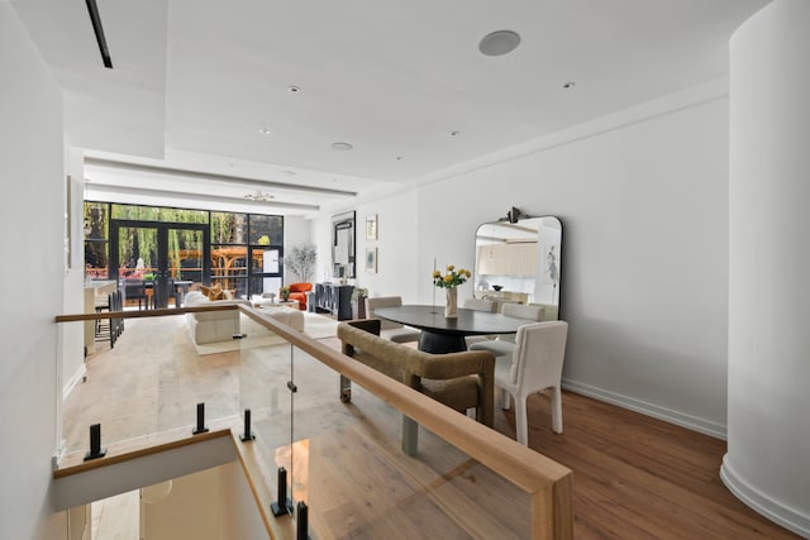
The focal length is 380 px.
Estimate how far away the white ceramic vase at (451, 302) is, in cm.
363.5
